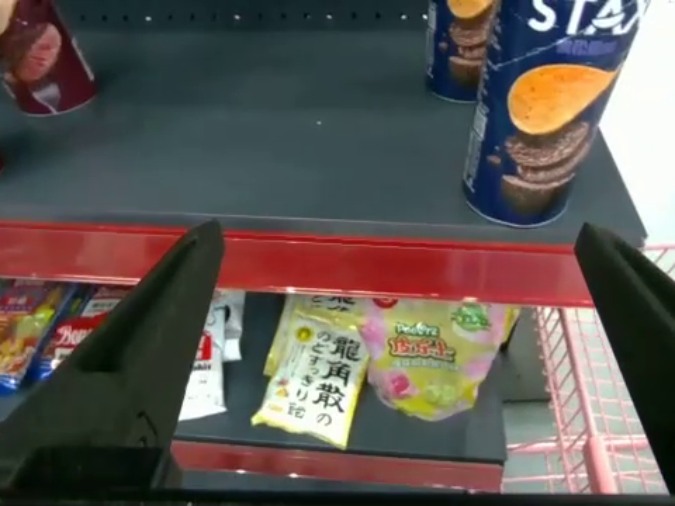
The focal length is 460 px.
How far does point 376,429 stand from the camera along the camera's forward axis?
0.621 metres

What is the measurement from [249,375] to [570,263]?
52.8cm

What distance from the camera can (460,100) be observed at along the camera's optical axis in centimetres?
37.2

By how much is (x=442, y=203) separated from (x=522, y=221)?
0.164 ft

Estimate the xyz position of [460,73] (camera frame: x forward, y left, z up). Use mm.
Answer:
(355, -96, 139)

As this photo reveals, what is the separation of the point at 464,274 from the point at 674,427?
0.198 meters

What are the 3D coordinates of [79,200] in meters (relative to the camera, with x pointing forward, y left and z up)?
(0.323, 0.174, 0.035)

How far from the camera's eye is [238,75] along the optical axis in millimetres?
436

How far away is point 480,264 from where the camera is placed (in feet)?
0.902

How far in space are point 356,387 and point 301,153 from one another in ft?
1.319

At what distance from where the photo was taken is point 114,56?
48.4 cm

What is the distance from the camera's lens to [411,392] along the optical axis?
1.946 feet

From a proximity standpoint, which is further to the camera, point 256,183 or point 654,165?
point 654,165

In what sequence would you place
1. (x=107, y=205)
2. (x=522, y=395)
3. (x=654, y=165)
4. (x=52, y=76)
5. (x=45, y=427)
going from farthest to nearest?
1. (x=654, y=165)
2. (x=522, y=395)
3. (x=52, y=76)
4. (x=107, y=205)
5. (x=45, y=427)

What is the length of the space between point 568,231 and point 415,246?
91 mm

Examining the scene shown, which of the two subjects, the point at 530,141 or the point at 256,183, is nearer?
the point at 530,141

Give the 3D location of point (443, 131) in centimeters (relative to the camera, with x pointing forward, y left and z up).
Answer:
(34.7, -8.1, 9.2)

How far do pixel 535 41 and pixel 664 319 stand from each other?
157 millimetres

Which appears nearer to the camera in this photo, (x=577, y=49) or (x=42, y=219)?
(x=577, y=49)

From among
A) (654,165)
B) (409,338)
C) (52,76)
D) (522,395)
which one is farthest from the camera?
(654,165)

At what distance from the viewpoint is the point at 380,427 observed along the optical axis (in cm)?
62.2

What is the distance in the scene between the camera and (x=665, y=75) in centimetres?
224.8

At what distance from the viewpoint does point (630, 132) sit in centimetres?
198.8
